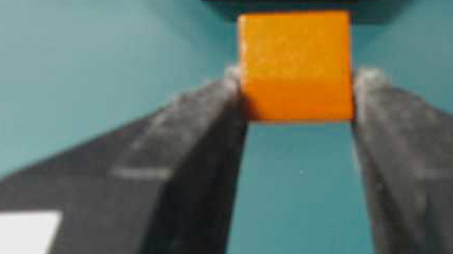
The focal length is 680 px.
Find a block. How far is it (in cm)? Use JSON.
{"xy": [294, 64], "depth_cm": 15.4}
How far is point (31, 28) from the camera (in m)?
0.35
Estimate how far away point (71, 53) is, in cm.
34.0
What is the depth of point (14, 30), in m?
0.34
